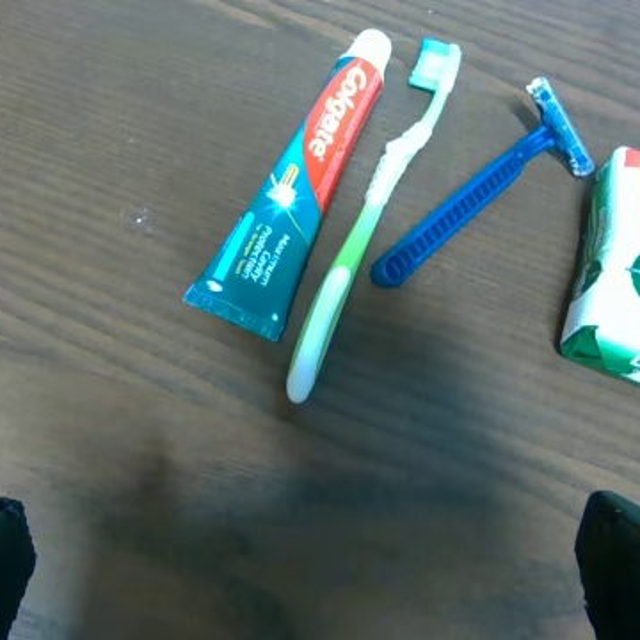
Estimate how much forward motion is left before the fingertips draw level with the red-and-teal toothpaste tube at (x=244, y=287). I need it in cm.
Around 10.9 cm.
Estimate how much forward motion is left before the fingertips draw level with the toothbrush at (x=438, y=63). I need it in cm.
Around 21.1 cm.
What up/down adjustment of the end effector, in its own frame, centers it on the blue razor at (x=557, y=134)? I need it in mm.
37 mm up.
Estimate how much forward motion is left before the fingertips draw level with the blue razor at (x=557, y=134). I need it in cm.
Around 17.6 cm.
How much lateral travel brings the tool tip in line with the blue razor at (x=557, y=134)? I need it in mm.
111 mm to the right.
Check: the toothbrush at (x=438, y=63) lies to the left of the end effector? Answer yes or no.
No.
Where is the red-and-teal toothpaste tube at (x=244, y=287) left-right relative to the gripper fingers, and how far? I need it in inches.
0.6 in to the left.
